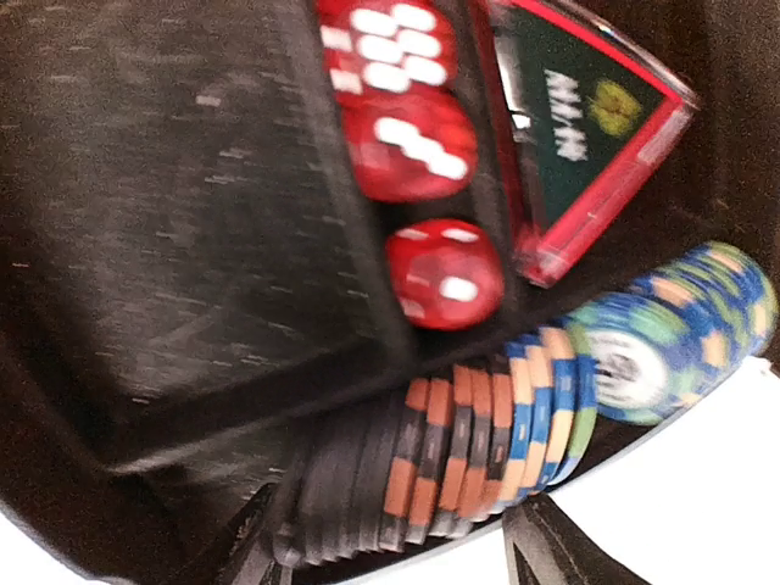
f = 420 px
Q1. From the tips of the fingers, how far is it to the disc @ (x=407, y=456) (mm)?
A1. It measures 26 millimeters.

